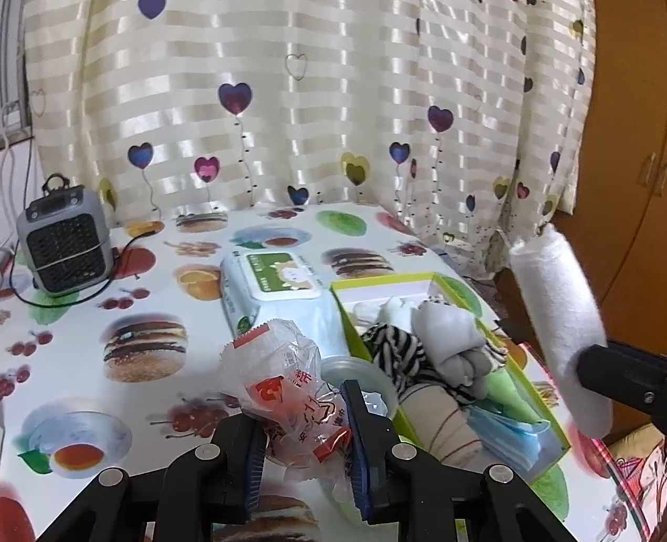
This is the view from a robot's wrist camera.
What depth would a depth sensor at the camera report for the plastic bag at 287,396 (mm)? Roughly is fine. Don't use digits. Ninety-two millimetres.
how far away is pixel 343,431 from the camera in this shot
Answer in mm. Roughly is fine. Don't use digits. Eighty-eight millimetres.
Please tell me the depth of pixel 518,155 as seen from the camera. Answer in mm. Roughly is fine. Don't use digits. Eight hundred five millimetres.
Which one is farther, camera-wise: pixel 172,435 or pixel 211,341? Pixel 211,341.
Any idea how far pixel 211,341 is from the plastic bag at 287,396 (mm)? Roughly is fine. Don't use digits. Two hundred forty-seven millimetres.
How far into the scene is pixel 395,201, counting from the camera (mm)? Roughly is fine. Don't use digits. Seven hundred millimetres.
